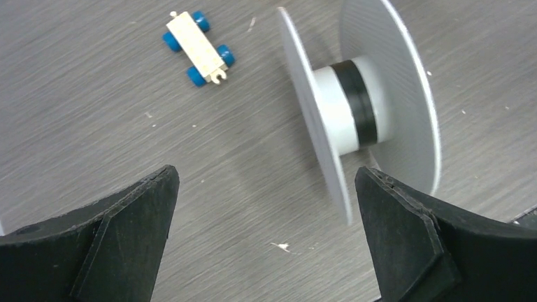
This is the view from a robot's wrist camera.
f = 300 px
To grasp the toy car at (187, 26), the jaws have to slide left.
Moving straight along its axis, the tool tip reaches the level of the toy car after 11.0in.
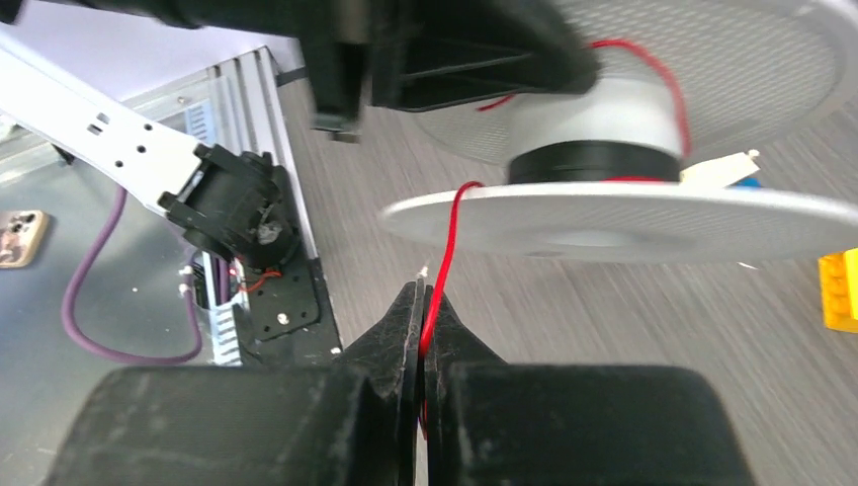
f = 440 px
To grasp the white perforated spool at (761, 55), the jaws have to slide right.
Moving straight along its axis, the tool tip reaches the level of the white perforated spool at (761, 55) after 2.5in.
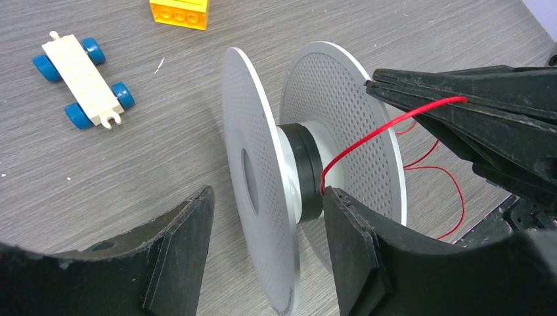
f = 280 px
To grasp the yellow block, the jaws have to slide left.
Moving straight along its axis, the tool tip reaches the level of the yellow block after 10.8in.
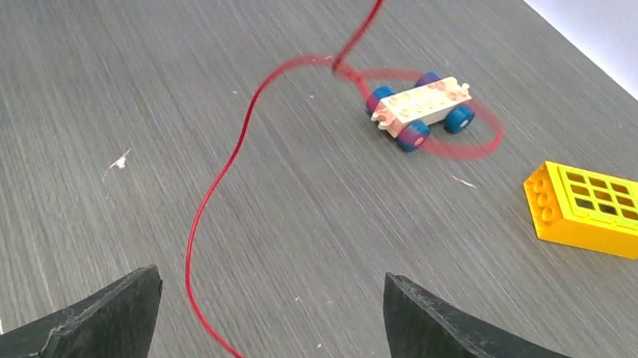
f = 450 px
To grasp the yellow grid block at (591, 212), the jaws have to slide right.
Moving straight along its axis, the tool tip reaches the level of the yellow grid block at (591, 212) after 6.4in.
